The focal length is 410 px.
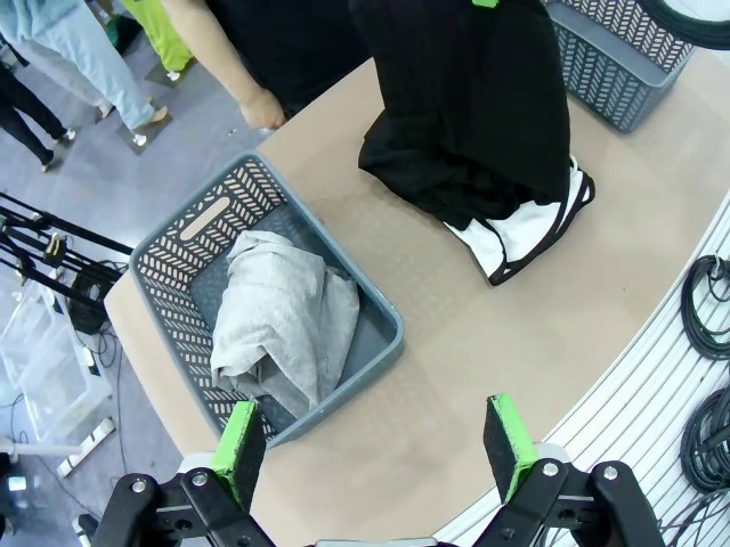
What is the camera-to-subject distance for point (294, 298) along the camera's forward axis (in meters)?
0.44

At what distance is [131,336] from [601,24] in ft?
3.27

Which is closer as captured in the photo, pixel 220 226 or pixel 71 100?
pixel 220 226

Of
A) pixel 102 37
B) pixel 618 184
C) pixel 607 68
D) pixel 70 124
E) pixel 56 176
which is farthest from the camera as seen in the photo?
pixel 70 124

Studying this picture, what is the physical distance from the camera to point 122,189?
1.91 m

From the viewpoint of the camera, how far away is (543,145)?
0.38 metres

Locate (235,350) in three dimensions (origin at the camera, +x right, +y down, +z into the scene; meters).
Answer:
(-0.131, 0.077, 0.400)

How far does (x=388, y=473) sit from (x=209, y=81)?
2.21 meters

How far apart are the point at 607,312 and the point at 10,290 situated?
2967 millimetres

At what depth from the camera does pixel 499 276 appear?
0.48 metres

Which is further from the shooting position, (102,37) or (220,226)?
(102,37)

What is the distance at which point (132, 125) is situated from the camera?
72.68 inches

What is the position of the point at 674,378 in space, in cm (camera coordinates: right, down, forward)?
(51.2, 17.2, 52.8)

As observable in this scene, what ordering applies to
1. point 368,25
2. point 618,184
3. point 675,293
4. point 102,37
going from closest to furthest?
point 368,25 → point 618,184 → point 675,293 → point 102,37

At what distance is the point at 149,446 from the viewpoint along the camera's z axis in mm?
1449

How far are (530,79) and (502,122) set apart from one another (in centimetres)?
6.0

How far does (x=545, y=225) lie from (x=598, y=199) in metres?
0.11

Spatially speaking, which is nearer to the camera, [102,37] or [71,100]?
[102,37]

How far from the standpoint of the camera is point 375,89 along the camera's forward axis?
2.059ft

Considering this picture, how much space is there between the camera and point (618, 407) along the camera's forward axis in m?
0.54

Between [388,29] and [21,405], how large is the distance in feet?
8.46

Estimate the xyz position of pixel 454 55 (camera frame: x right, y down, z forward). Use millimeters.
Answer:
(83, -202, 338)

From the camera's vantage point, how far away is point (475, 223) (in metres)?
0.50
